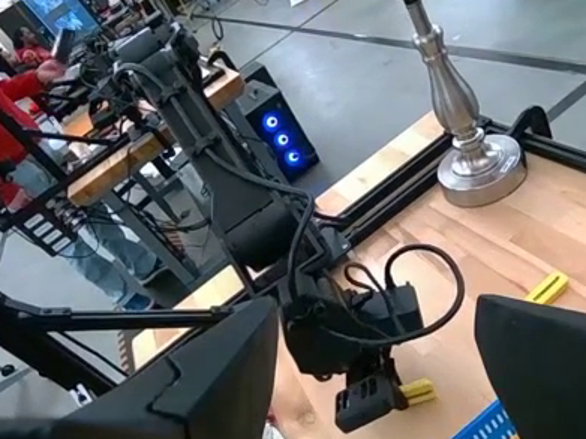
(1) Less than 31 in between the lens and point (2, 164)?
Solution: No.
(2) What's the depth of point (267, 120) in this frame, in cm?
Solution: 271.9 cm.
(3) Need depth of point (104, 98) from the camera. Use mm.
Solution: 1913 mm.
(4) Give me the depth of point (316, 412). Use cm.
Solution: 58.6 cm.
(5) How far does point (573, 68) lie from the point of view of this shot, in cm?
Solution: 236.2 cm.
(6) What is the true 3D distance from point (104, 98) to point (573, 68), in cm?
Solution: 219.2 cm.
